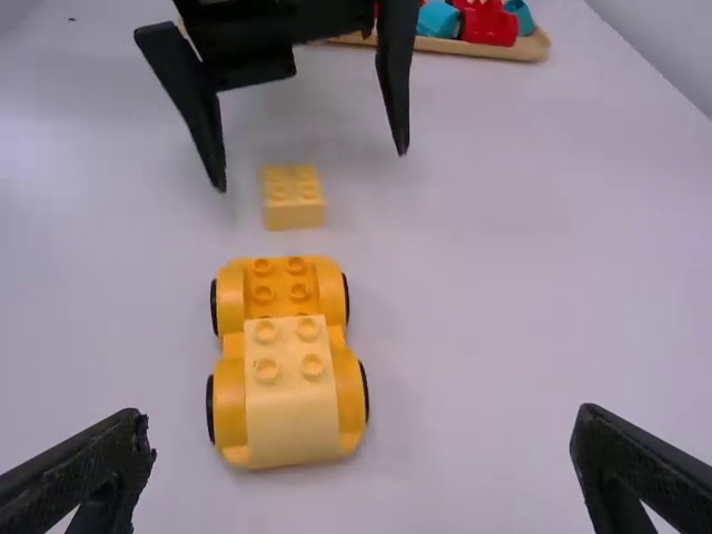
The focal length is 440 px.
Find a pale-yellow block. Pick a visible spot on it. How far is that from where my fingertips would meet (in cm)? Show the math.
Where the fingertips would meet: pixel (360, 432), depth: about 9.5 cm
Pale-yellow block: pixel (290, 386), depth: about 15.3 cm
Ahead = object depth - fingertip depth = 15.3 - 9.5 = 5.8 cm
Right of the fingertips: about -2.4 cm
Down from the fingertips: about 0.5 cm
Total distance = sqrt(ahead^2 + right^2 + down^2) = sqrt(5.8^2 + (-2.4)^2 + 0.5^2) = 6.3 cm
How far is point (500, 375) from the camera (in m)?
0.21
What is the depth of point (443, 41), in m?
0.42
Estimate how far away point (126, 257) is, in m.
0.23
